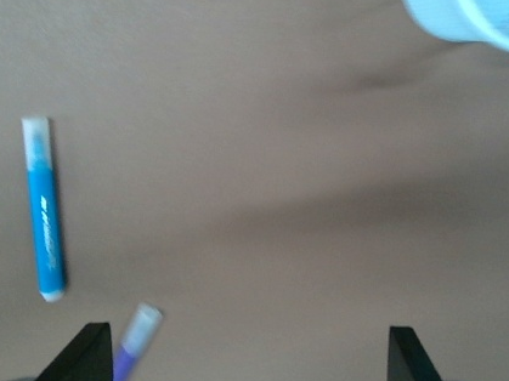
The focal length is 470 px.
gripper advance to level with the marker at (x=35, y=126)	6.3 in.
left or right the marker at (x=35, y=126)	Left.
